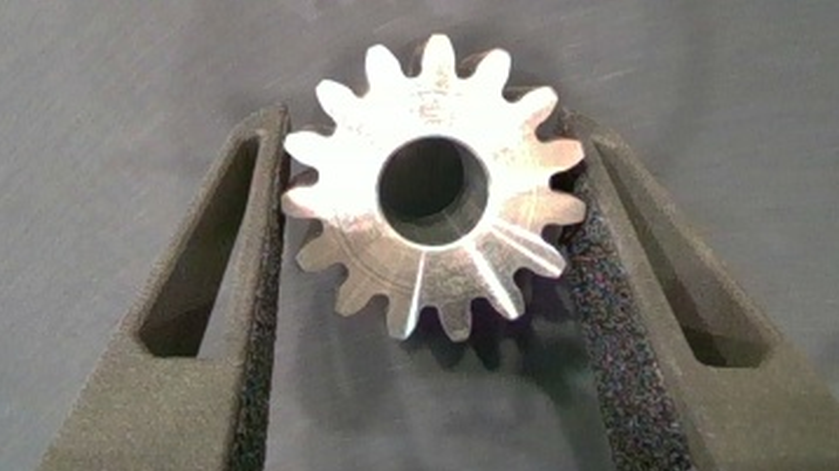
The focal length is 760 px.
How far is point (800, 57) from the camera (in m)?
0.143
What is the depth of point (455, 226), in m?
0.115
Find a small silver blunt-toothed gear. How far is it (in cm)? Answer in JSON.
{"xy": [462, 144], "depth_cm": 10.4}
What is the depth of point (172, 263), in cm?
8.7
